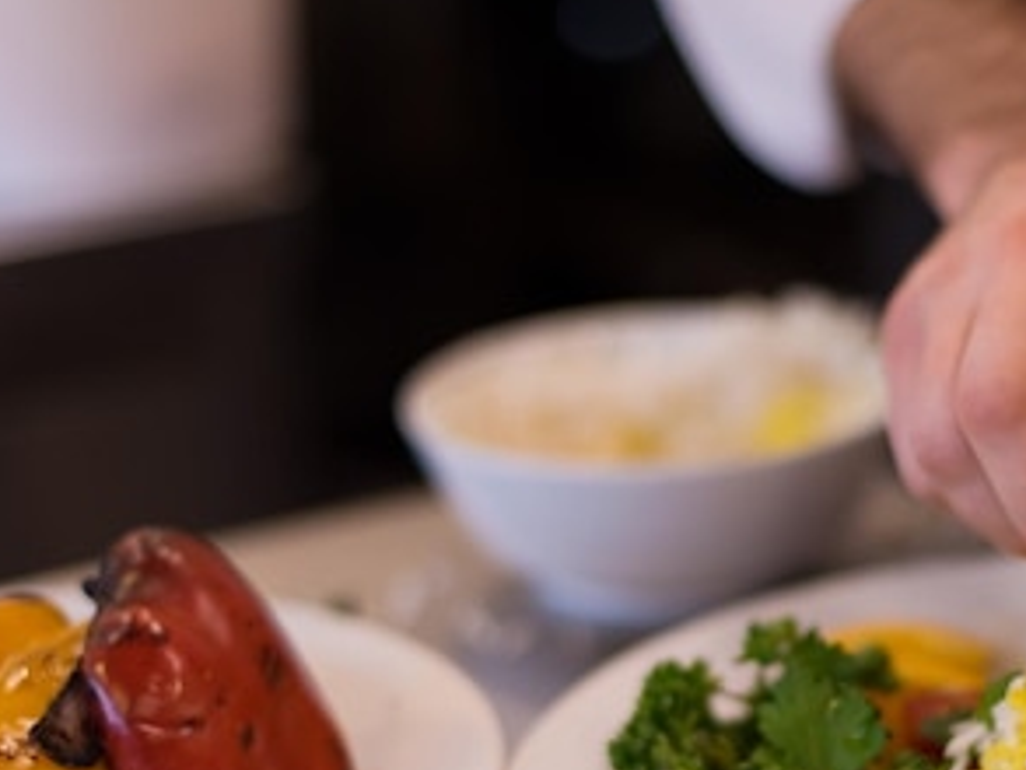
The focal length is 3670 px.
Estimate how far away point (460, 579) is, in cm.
111.6
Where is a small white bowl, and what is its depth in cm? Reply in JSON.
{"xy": [653, 446], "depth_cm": 111.6}
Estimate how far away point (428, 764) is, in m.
0.907
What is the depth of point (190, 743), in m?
0.845
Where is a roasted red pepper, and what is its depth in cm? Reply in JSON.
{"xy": [208, 722], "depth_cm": 84.9}
